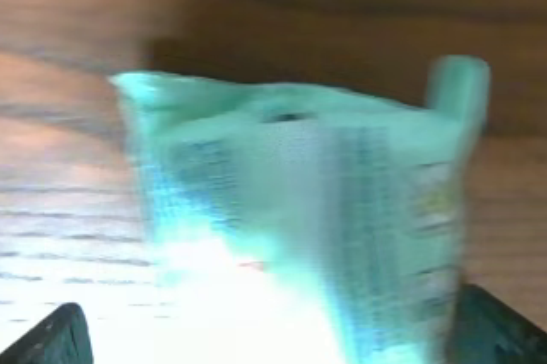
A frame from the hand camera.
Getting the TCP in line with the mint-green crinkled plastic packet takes eight millimetres to the right and twenty-one millimetres up.
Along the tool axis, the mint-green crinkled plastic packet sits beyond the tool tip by twenty-two millimetres.
